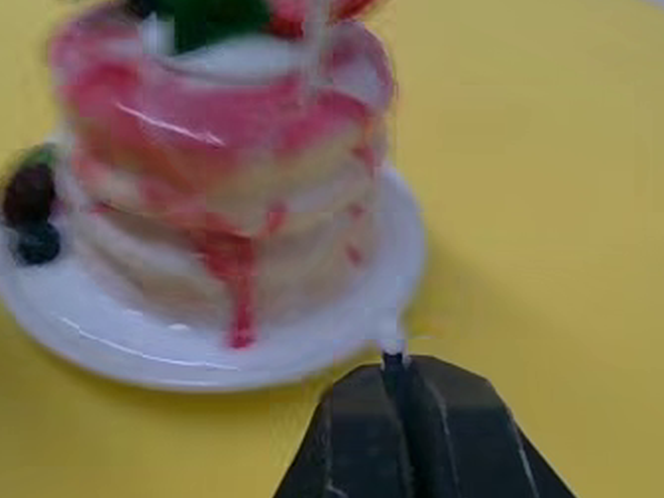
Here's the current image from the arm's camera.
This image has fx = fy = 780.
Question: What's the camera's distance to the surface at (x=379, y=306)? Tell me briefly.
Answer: The depth is 7.9 inches.

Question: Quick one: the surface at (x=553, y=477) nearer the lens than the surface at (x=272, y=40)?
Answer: Yep

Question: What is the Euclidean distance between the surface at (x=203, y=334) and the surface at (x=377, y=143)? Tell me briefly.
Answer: About 2.4 inches.

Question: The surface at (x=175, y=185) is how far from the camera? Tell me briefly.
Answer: 6.5 inches, roughly.

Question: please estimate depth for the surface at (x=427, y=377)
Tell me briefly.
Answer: Roughly 3.3 inches.

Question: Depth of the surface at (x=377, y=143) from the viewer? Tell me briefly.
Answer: It's about 7.2 inches away.

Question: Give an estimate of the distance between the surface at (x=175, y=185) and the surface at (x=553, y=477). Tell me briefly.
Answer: My estimate is 4.5 inches.

